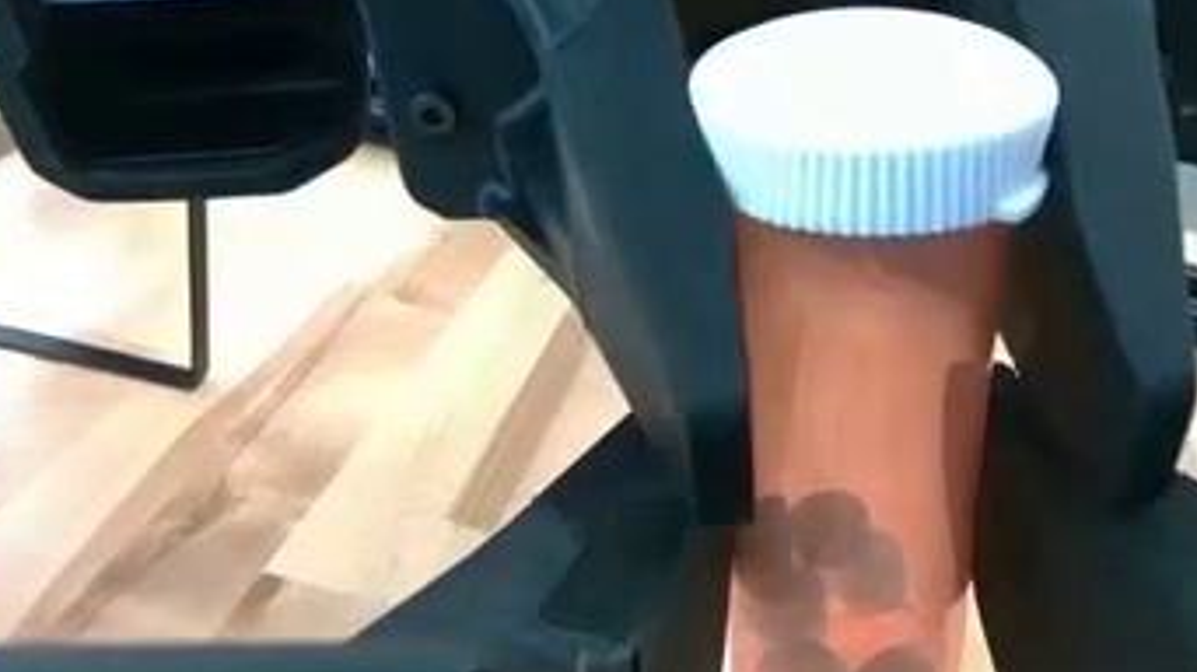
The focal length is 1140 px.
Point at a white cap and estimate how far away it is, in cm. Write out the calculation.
Pixel: (869, 110)
Edges: (701, 122), (1051, 122)
Apparent size = 1051 - 701 = 350 px
True size ≈ 2.3 cm
Depth = focal length × true size / apparent size = 1140 × 2.3 / 350 = 7.5 cm
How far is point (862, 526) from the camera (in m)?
0.083
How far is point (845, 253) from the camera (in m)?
0.072
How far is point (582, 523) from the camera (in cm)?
7.3
